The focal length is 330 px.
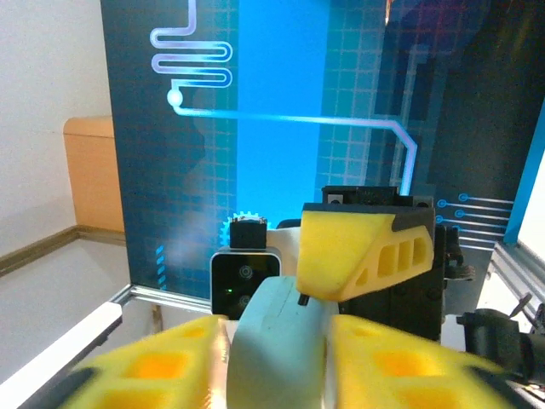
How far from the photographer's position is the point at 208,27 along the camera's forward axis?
727 mm

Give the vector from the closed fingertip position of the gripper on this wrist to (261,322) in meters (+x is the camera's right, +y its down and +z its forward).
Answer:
(-0.005, -0.002, 0.002)

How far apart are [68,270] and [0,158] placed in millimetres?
824

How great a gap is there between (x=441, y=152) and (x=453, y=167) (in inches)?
1.57

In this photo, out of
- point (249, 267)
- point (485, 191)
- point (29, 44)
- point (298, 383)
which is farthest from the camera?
point (29, 44)

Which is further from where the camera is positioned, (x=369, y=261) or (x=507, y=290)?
(x=507, y=290)

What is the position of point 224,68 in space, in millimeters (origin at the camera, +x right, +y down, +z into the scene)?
(-111, -312, 744)

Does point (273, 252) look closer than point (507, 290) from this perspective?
Yes

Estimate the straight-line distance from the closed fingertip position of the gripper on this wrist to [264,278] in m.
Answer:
0.102

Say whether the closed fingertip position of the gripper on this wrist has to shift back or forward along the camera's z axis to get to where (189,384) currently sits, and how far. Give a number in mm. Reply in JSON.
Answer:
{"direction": "back", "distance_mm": 32}

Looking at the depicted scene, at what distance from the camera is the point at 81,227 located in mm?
2447

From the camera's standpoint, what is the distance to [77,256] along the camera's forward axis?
2286 mm

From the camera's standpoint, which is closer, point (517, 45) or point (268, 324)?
point (268, 324)

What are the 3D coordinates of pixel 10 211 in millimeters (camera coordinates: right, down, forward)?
(-1475, 21, 1849)

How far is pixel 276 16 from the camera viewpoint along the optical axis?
2.258ft

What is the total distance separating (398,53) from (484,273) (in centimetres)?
51.3

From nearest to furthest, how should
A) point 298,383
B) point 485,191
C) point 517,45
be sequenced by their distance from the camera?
point 298,383, point 517,45, point 485,191

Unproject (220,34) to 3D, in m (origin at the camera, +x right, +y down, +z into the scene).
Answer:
(-0.117, -0.380, 0.726)

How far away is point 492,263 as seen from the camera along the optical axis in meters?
0.713

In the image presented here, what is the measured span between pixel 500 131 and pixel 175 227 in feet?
2.566

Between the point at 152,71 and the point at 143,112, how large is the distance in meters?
0.102

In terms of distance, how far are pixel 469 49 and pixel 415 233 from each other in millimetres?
671

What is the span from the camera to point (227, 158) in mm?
805

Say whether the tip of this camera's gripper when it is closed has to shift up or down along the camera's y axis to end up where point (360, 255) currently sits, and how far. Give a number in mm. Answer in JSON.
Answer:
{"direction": "up", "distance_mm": 19}

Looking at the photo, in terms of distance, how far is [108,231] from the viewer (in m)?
2.394

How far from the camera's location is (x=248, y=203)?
82.7 cm

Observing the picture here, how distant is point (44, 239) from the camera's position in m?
2.111
